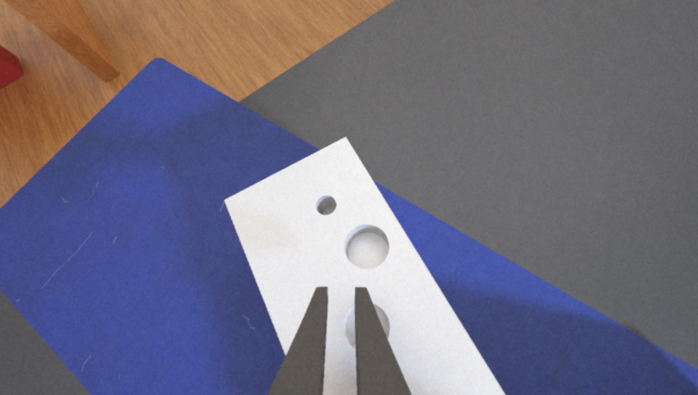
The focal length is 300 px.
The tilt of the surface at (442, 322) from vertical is 90°.
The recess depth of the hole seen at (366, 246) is 19 mm.
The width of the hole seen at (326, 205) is 11 mm.
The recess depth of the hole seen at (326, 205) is 19 mm.
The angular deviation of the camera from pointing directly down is 21°.
